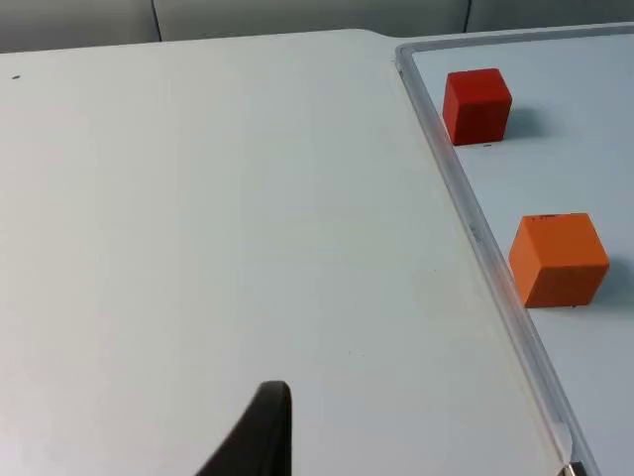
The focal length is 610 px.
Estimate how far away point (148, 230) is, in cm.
51.9
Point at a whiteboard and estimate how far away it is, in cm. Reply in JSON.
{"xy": [562, 159], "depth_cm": 57.1}
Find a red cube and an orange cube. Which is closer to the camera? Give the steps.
Red cube: pixel (476, 108), depth ~ 55.3 cm
Orange cube: pixel (558, 258), depth ~ 42.5 cm
Compare the depths: 42.5 < 55.3
Answer: orange cube
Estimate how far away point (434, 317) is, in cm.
46.0
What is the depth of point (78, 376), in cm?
42.8
